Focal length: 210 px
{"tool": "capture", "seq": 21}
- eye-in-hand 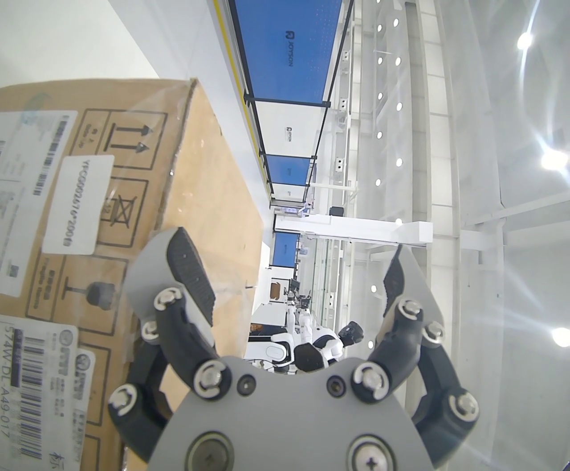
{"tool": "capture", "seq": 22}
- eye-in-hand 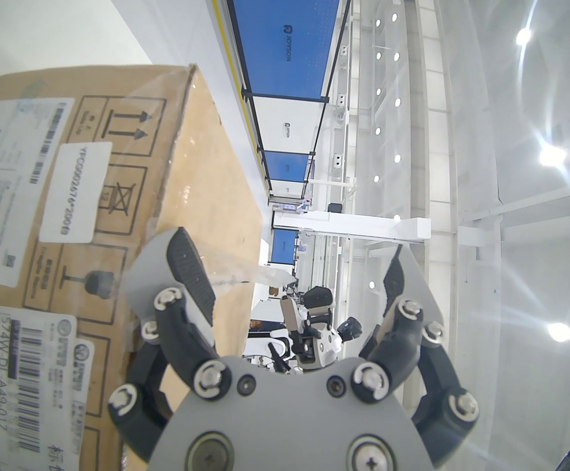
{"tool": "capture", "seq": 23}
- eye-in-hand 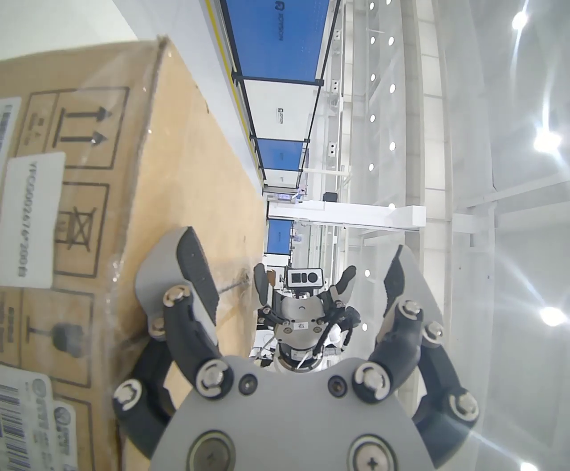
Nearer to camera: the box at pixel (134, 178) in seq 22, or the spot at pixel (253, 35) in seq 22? The box at pixel (134, 178) in seq 22
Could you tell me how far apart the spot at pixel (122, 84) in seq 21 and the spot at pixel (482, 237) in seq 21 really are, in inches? 230.6 inches
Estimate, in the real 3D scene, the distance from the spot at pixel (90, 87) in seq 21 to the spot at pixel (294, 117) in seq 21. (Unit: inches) 133.7 inches
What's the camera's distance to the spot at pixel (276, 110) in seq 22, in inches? 118.7 inches
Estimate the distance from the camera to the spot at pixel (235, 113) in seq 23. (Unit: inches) 114.9 inches
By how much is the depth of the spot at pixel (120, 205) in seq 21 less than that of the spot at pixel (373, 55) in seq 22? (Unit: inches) 264.1 inches
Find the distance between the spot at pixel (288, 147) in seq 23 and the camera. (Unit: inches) 164.2 inches
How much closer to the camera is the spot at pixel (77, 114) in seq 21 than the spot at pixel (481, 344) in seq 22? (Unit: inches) 153.2 inches
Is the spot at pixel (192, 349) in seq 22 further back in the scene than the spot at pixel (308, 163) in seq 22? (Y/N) N
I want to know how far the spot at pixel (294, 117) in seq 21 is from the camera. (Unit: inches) 121.2 inches
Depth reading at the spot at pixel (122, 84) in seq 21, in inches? 4.2 inches
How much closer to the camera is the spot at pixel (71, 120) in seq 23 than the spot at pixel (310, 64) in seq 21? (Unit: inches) 85.1 inches
